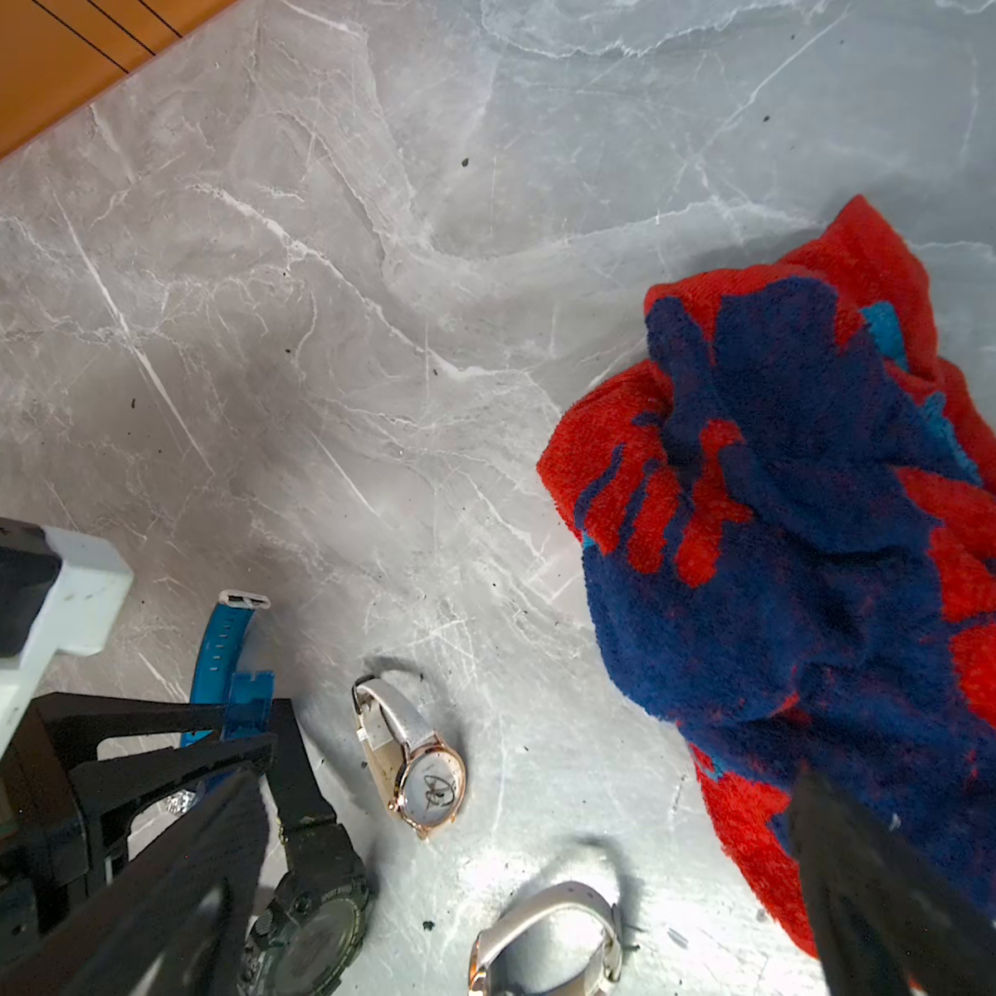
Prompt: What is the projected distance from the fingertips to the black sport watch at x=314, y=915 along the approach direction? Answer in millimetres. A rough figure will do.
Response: About 66 mm.

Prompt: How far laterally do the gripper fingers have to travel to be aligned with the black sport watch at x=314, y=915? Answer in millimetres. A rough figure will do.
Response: Left 89 mm.

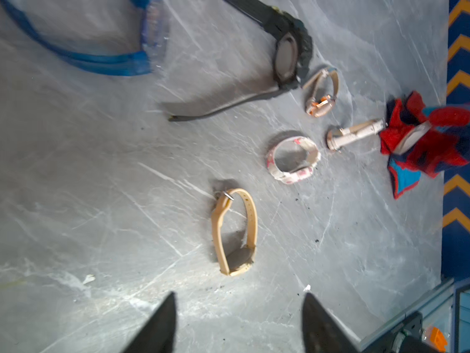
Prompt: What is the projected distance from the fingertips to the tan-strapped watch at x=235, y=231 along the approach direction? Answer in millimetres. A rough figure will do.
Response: About 118 mm.

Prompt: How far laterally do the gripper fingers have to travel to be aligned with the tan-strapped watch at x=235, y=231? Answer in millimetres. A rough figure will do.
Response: Left 6 mm.

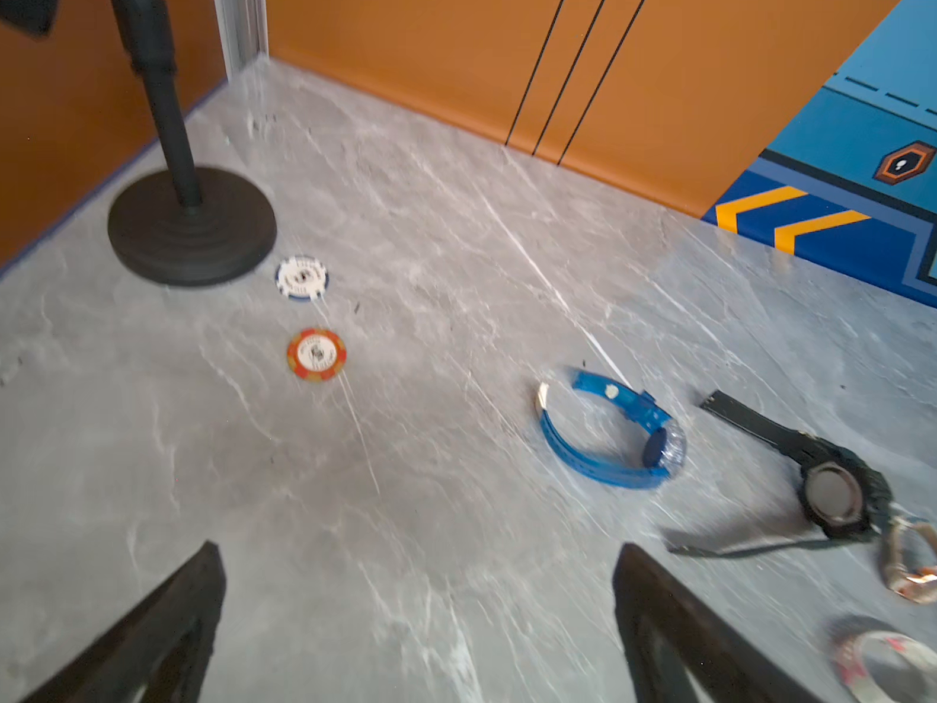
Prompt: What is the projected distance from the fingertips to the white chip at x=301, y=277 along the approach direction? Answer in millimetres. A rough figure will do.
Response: About 235 mm.

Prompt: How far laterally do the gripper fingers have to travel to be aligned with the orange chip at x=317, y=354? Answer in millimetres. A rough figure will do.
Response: Left 74 mm.

